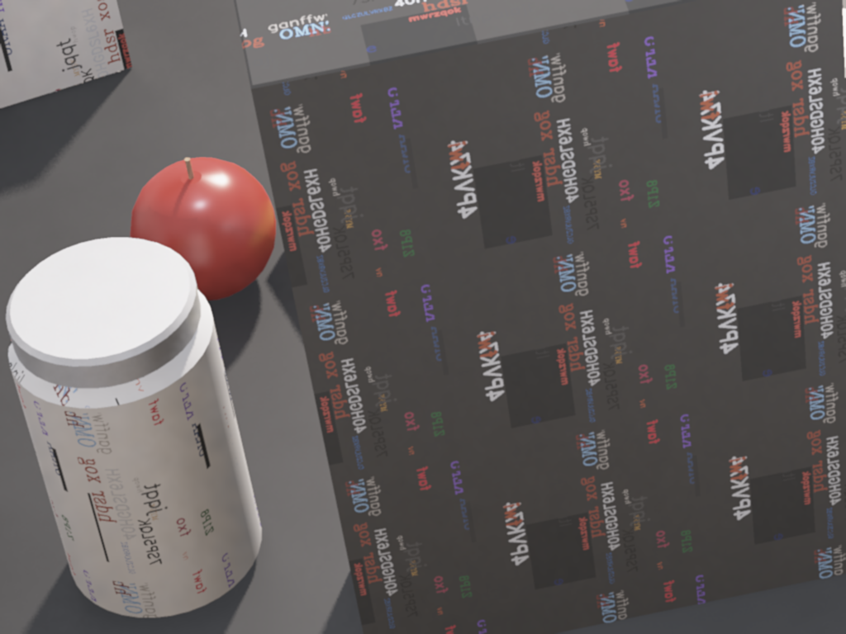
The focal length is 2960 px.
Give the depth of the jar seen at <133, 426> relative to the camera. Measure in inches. 43.0 in
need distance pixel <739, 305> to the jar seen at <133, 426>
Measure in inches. 9.0 in
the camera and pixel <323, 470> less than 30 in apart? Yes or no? No
